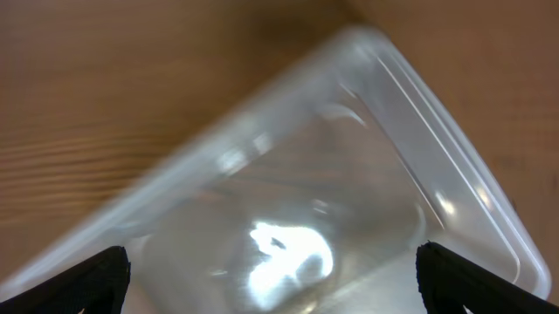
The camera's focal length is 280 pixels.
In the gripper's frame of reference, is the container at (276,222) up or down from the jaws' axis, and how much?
10.9 centimeters down
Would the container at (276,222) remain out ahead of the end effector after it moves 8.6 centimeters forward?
Yep
